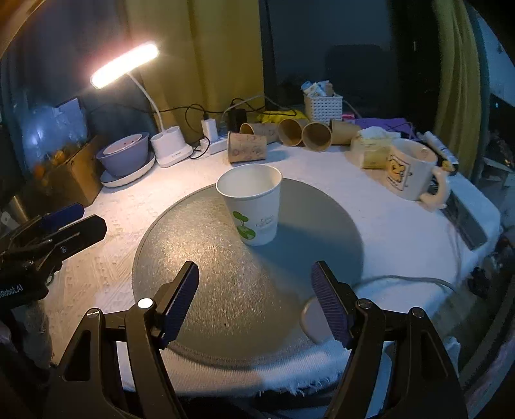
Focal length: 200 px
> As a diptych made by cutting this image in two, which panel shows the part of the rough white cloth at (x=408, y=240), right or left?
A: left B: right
B: right
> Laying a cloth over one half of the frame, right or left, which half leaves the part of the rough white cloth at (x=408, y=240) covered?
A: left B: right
B: right
